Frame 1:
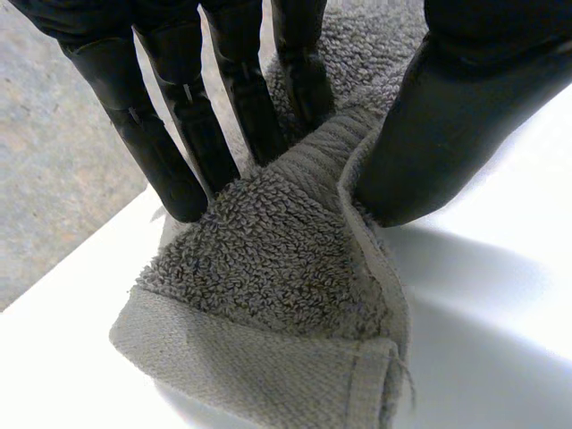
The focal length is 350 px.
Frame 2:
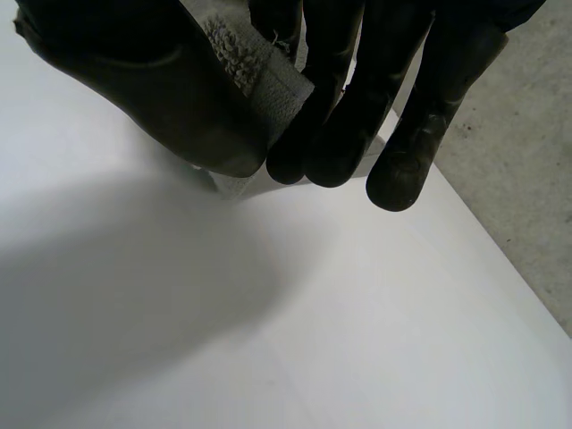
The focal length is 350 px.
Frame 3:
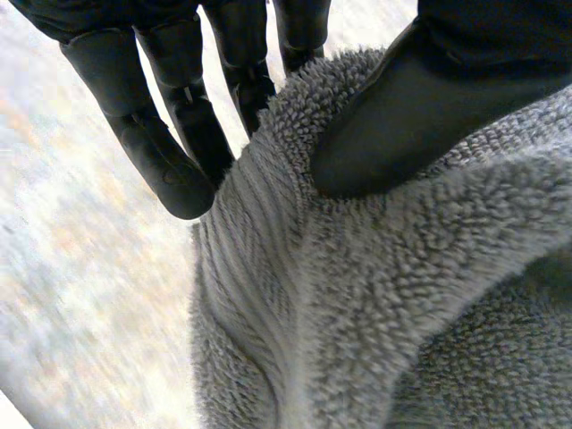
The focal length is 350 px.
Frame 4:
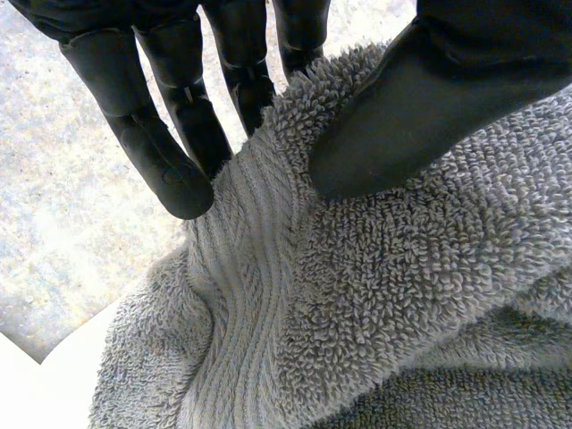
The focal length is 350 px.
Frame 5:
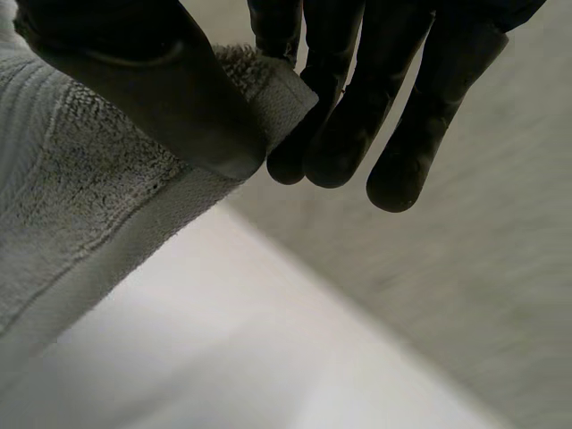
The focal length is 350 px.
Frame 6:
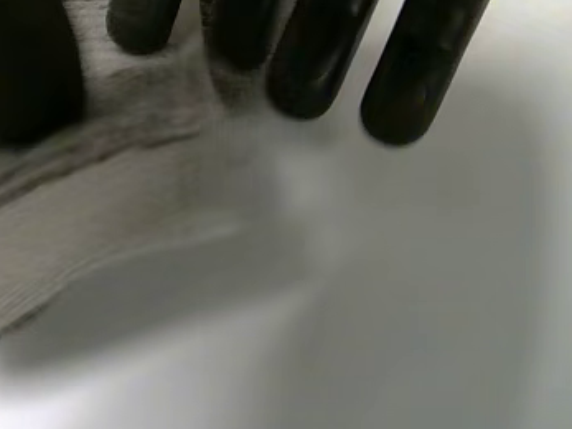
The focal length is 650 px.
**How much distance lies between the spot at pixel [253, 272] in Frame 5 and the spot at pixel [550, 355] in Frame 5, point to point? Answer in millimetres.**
450

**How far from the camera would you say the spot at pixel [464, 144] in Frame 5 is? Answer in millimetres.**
533

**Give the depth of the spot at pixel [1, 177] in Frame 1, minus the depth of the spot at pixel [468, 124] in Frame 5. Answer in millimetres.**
-95

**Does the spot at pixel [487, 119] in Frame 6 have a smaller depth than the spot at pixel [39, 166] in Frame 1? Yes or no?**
Yes

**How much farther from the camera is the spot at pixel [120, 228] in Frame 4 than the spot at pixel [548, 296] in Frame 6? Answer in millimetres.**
431

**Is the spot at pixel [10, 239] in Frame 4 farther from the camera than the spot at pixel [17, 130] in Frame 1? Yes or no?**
Yes

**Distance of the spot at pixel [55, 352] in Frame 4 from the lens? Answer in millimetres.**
537

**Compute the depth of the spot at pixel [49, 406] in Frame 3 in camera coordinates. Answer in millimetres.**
484

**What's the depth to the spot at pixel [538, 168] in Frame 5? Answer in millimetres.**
496

